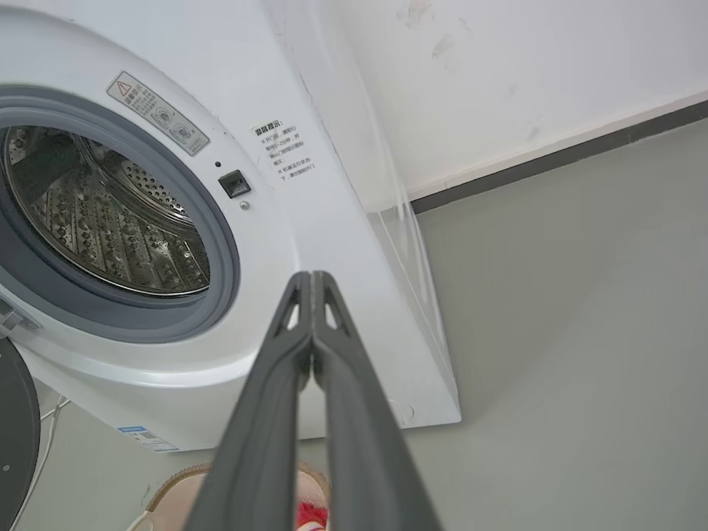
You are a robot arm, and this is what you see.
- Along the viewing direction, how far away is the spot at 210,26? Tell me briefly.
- Looks like 220 millimetres.
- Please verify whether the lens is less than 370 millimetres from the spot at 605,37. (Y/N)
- N
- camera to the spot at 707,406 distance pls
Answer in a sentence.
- I'd estimate 479 millimetres.
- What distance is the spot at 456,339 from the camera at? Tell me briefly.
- 690 millimetres from the camera.
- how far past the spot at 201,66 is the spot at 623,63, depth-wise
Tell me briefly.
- by 528 millimetres
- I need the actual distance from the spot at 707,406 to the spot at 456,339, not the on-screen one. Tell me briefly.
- Just about 329 millimetres.
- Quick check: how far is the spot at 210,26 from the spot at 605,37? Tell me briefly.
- Estimated: 822 millimetres.
